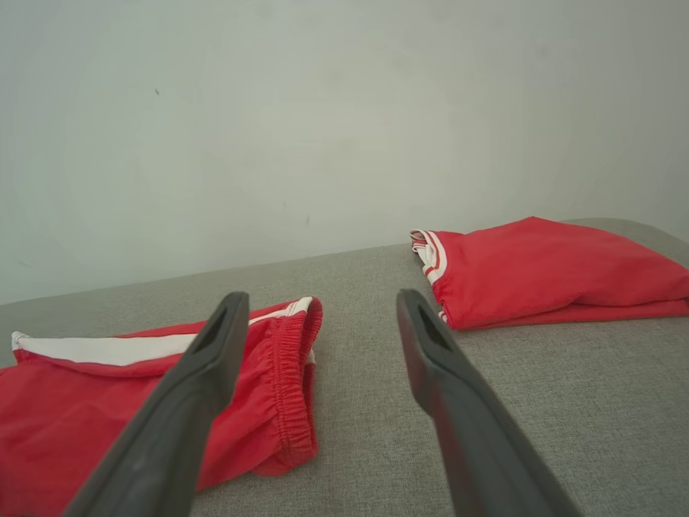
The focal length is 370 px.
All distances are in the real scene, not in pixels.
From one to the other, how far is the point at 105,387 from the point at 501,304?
0.29 m

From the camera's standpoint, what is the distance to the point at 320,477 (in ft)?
0.62

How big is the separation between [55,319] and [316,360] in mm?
327

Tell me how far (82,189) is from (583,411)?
0.66 m

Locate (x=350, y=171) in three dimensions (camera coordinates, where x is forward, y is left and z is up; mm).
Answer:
(561, -8, 130)

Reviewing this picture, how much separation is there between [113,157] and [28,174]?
0.14m

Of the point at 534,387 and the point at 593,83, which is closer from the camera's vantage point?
the point at 534,387

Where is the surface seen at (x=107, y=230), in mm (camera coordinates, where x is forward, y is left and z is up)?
(577, 376, 44)

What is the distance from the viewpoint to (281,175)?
55.8cm

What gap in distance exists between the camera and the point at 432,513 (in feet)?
0.56

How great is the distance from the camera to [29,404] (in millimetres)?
250

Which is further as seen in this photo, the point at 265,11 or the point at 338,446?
the point at 265,11

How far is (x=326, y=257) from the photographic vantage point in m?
0.44

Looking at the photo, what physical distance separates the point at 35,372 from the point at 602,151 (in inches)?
26.88

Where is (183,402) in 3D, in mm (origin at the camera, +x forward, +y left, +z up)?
(71, 31, -28)

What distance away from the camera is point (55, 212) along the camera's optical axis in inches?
22.23

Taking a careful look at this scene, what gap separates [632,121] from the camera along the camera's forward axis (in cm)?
48.8

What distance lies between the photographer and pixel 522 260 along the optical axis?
313 mm

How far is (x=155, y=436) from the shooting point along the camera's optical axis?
63mm

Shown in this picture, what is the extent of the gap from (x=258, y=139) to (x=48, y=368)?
380 mm

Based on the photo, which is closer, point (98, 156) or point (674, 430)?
point (674, 430)
